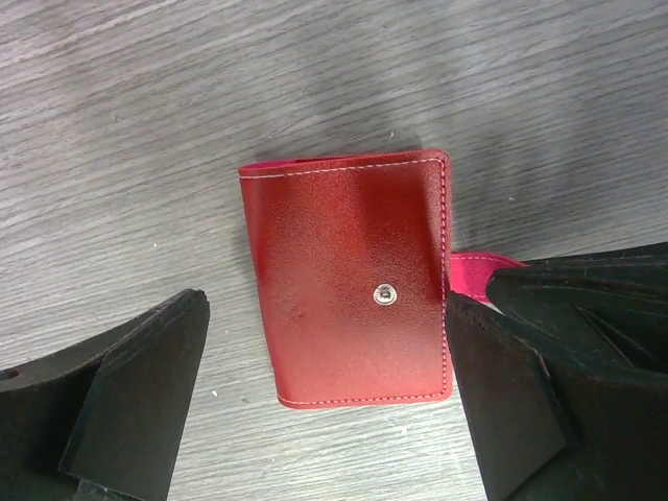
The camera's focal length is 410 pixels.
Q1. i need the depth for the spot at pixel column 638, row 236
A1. about 16.2 centimeters

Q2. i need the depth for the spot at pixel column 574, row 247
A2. about 16.5 centimeters

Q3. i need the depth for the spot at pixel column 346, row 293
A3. about 15.5 centimeters

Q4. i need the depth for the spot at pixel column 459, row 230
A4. about 16.4 centimeters

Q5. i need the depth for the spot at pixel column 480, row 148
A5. about 15.2 centimeters

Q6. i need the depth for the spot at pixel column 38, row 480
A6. about 6.6 centimeters

